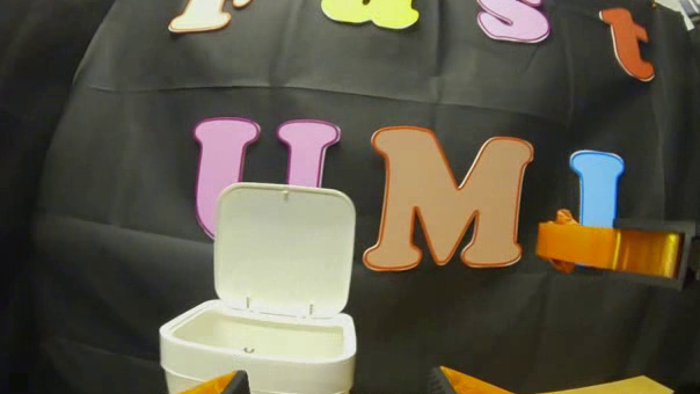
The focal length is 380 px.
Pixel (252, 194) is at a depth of 464 mm.
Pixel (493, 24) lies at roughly 700 mm from the camera.
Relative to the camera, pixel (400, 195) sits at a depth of 654 mm.
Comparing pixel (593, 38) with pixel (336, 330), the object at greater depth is pixel (593, 38).
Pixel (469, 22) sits 710 mm from the camera.
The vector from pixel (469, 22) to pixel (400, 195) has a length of 483 mm.
